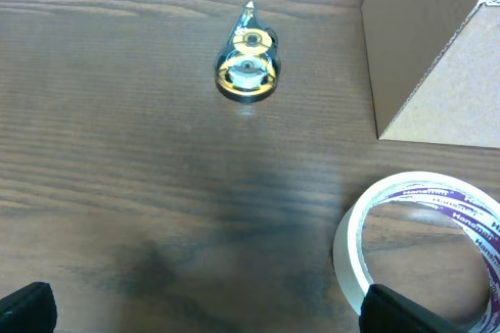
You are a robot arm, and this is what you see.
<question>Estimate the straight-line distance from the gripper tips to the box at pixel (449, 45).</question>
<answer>Roughly 16 cm</answer>
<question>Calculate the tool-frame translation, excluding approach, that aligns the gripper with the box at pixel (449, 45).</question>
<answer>11 cm right; 6 cm up</answer>
